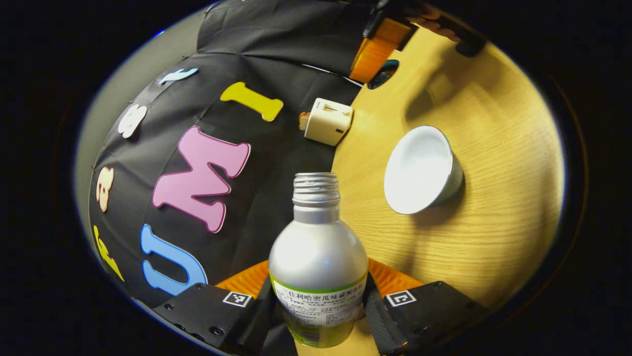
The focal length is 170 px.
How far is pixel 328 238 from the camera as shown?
78 mm

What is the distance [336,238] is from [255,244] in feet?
1.532

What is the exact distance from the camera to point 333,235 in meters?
0.080

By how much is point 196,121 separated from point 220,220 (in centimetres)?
45.3

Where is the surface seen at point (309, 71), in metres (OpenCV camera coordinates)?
(-0.034, -0.596, 0.651)

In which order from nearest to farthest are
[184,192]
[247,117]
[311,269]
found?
[311,269], [184,192], [247,117]

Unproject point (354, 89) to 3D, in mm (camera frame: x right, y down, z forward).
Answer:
(187, -494, 677)

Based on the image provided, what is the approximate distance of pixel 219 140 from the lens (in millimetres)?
497

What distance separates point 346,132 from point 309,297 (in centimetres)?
61.0

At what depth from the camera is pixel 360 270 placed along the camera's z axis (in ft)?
0.247

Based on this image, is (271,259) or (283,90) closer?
(271,259)

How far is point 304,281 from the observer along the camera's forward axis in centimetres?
6.6

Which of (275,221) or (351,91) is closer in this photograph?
(275,221)

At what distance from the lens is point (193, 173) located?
1.416 feet

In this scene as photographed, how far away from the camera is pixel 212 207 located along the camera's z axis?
428mm

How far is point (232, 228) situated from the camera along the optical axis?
1.439ft

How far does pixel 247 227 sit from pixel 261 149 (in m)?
0.305

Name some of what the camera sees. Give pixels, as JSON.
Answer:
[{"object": "teacup", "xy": [421, 169]}, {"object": "water bottle", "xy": [318, 261]}]
